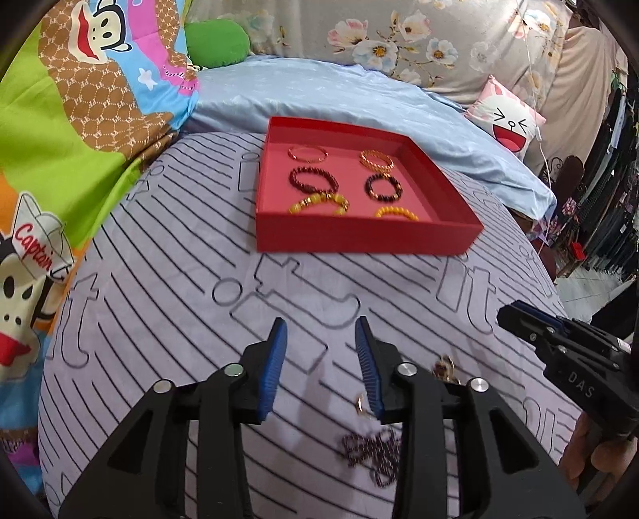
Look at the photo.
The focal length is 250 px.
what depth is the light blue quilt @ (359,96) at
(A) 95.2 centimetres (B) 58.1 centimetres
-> (B)
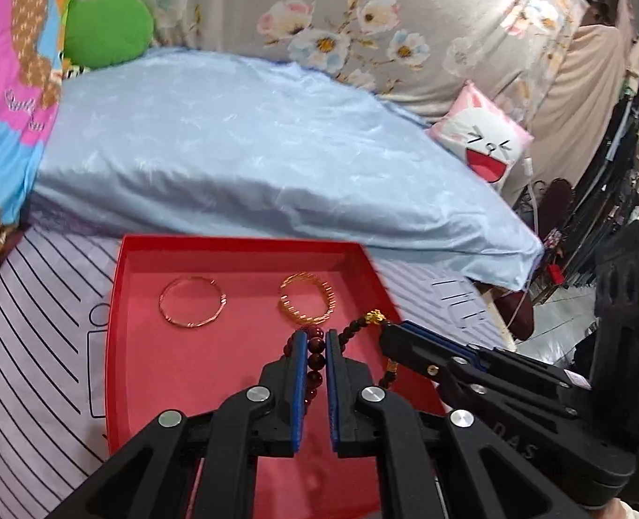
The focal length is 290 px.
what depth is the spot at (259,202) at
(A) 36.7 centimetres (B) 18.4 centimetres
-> (A)
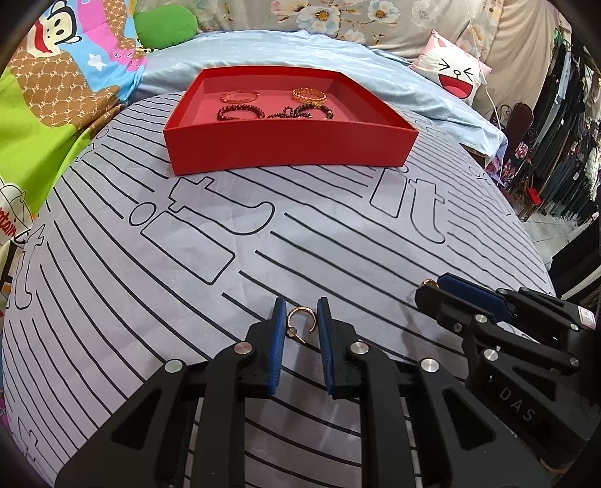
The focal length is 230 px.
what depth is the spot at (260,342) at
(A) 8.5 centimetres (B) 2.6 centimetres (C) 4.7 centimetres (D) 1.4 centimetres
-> (A)
